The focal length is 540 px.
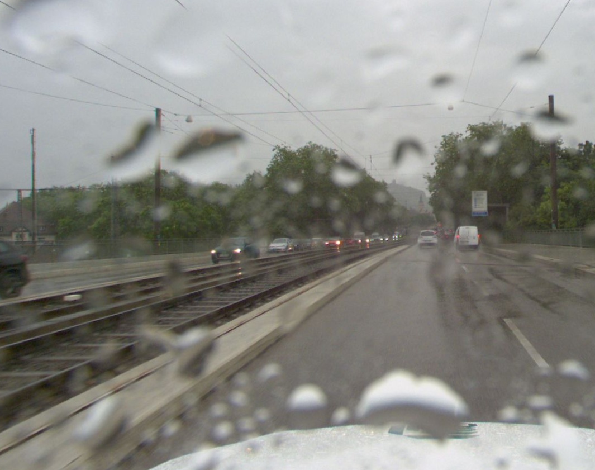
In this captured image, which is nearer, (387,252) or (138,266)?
(387,252)

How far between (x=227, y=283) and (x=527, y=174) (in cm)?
5535

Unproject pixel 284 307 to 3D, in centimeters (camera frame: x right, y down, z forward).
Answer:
(-12, 114, 905)

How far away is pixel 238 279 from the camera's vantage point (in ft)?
54.1

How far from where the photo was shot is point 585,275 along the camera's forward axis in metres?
14.1

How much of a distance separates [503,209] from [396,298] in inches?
2329

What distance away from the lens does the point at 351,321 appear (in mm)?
8450

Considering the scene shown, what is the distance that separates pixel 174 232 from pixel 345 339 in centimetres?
5760

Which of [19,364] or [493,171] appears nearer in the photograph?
[19,364]

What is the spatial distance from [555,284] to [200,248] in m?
42.4

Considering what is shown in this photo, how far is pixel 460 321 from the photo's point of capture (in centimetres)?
788

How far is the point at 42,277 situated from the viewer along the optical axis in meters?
16.9

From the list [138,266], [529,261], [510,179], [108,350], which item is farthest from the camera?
[510,179]

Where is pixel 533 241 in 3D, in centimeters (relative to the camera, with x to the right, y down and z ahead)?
(2231, 69, 4759)

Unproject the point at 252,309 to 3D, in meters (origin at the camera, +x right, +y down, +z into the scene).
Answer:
(-0.68, 1.29, 10.00)

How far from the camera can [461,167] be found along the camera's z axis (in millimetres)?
65168

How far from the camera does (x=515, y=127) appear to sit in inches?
2514

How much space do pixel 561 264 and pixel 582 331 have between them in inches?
458

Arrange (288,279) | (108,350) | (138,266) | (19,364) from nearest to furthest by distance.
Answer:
(19,364)
(108,350)
(288,279)
(138,266)

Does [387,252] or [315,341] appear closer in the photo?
[315,341]

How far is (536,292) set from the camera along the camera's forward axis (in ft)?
35.8

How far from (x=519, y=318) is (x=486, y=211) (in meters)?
58.2

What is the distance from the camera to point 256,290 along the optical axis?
13.5m
